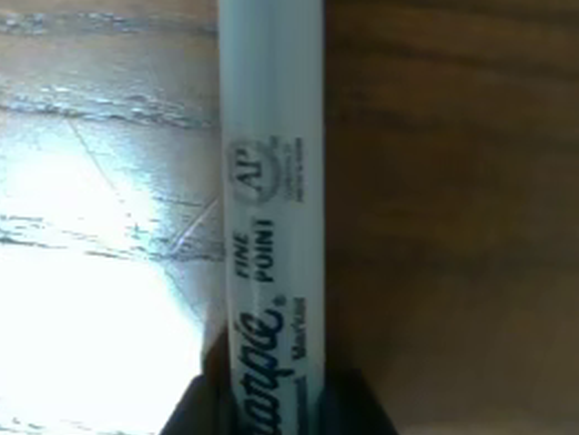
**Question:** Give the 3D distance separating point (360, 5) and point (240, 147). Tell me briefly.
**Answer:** Close to 2.1cm.

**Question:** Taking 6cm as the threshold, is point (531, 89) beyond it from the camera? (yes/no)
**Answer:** yes

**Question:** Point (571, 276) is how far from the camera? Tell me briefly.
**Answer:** 9.0cm from the camera.

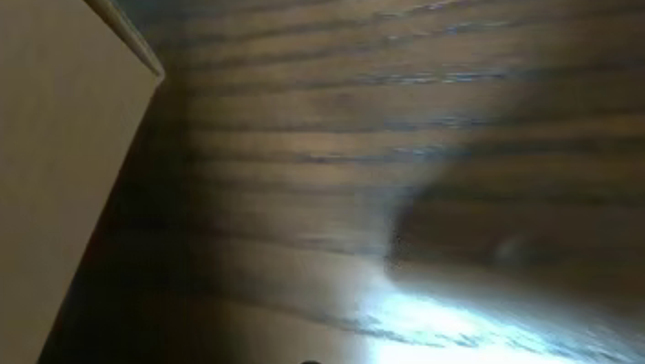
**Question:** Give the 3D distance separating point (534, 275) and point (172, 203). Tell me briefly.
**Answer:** Close to 8.2cm.

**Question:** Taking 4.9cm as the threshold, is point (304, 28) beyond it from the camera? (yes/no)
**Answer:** yes

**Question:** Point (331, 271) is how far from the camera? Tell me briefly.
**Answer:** 12.4cm from the camera.

